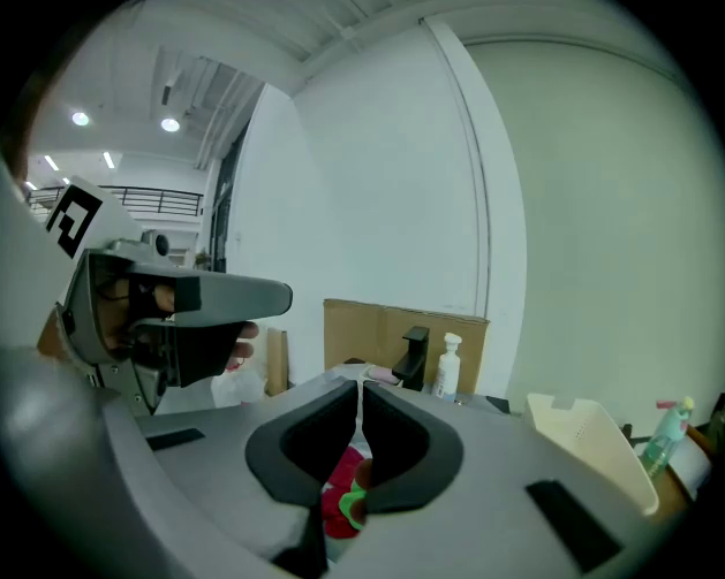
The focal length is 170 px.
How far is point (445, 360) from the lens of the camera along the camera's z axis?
0.343m

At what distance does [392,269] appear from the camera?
577mm

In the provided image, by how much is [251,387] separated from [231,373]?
0.118 meters

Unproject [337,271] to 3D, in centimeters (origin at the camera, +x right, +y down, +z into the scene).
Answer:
(-10.6, -7.7, 71.8)

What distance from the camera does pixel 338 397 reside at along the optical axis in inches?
3.29

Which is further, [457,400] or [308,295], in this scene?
[308,295]

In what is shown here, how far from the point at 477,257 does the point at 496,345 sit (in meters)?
0.244

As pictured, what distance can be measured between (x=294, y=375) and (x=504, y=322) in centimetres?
106.6

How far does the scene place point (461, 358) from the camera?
0.417m

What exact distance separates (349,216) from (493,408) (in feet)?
2.559

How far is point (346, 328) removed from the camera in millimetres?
667

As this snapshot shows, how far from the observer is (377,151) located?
590 mm

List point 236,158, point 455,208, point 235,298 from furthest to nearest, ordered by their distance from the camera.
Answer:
point 236,158
point 455,208
point 235,298

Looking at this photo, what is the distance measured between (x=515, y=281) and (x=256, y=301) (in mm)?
516

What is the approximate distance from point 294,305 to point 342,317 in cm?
37.1

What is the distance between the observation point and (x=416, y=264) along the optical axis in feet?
1.734

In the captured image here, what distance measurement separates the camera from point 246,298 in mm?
103

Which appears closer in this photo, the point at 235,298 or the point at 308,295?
the point at 235,298

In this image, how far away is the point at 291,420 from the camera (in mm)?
57

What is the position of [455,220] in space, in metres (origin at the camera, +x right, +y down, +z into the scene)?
(0.273, -0.204, 0.455)

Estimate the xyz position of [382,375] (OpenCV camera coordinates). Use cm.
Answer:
(5.4, 23.7, 44.3)

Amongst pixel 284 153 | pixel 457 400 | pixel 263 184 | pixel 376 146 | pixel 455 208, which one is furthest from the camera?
pixel 263 184

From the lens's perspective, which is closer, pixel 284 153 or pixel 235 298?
pixel 235 298
